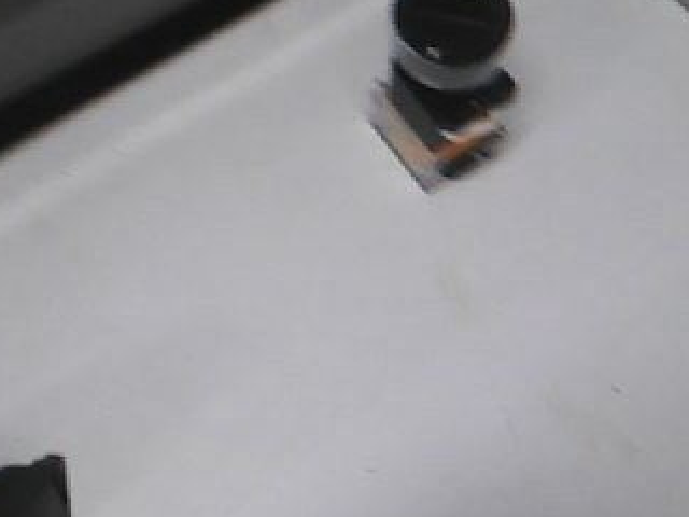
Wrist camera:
The surface at column 164, row 192: less than 7 inches from camera?
Answer: no
Tell me the distance between the camera and the surface at column 250, row 61.
Answer: 14.1 inches
Give me the range from the camera to the surface at column 317, row 214.
Answer: 13.2 inches
How far apart are the surface at column 528, row 412 and the surface at column 483, row 9 in real space, point to point?
Answer: 4.6 inches
What's the camera depth reading for the surface at column 528, row 412?
Answer: 12.2 inches
